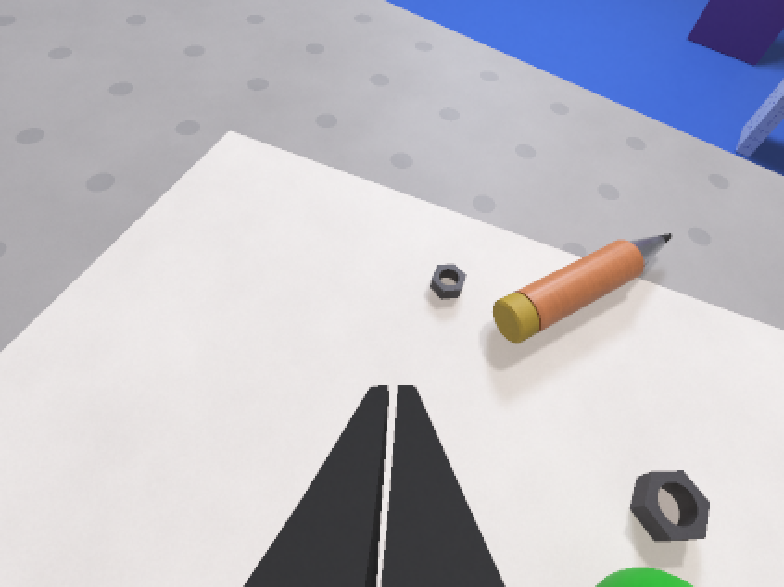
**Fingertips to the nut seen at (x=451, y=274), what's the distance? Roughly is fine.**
8 centimetres.

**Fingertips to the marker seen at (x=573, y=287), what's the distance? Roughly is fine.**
9 centimetres.

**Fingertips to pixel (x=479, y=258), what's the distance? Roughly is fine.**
10 centimetres.

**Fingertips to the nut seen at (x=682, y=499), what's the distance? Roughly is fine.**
11 centimetres.

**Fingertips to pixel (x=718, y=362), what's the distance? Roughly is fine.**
14 centimetres.

